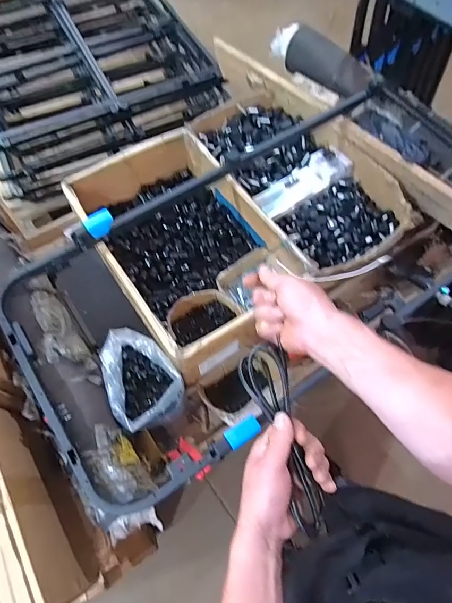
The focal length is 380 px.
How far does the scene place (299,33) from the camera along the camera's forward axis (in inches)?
45.66

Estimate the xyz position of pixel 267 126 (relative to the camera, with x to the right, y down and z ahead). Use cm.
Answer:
(12.2, -50.5, 110.8)

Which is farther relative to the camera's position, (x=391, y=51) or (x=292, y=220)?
(x=391, y=51)

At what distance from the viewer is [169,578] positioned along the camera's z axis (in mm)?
1177

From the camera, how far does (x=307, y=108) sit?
1.05 metres

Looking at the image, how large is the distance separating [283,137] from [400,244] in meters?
0.43

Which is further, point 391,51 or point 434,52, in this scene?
point 434,52

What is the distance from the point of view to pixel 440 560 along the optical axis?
35.7cm

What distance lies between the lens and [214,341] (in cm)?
71.6

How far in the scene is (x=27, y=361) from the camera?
640 millimetres

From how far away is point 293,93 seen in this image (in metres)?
1.07

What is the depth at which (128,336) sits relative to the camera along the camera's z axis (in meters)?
0.74

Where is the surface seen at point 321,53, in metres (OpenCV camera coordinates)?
(0.276, -0.712, 1.107)

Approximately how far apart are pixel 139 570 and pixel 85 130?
181.4 centimetres

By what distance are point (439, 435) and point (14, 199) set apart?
1.97 m

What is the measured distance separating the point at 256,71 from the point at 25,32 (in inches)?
68.82

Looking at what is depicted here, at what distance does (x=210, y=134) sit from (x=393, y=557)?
1.05 metres

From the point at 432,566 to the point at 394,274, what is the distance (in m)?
0.78

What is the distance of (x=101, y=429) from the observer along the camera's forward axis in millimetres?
625

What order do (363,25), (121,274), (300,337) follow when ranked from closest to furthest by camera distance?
(300,337), (121,274), (363,25)

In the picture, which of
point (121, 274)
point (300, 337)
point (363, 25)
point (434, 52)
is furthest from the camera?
point (434, 52)

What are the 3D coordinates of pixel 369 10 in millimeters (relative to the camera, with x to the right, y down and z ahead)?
(385, -777, 1031)
